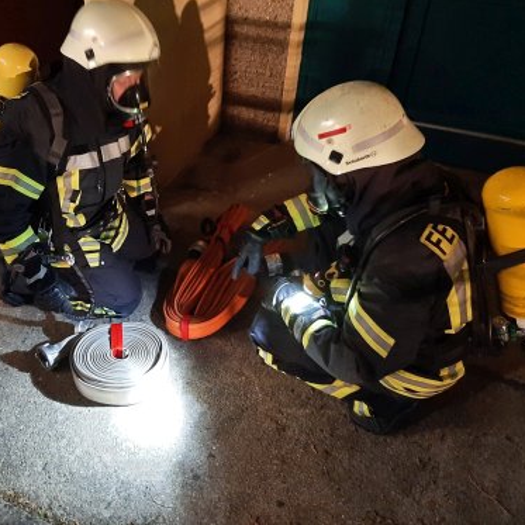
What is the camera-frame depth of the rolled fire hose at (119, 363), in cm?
192.9
